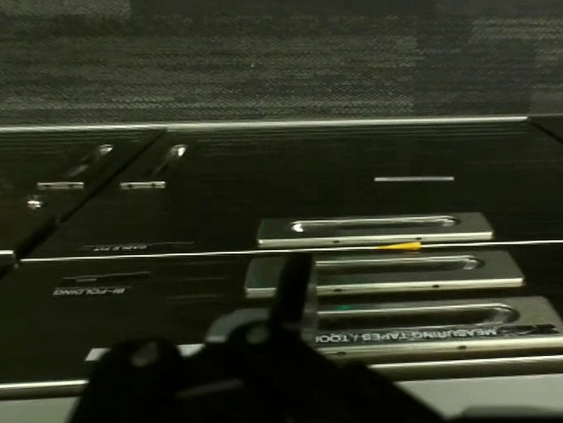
line length the surface at column 75, row 62 to the surface at column 50, row 226 = 692 mm
camera depth of the surface at column 73, row 39 = 1231 mm
more remote of the surface at column 75, row 62 and the surface at column 50, row 226 = the surface at column 75, row 62
estimated depth of the surface at column 181, row 198 = 700 mm
far object the surface at column 353, row 60 vs the surface at column 555, row 351 = the surface at column 353, row 60
the surface at column 317, row 174 distance from lens = 757 mm
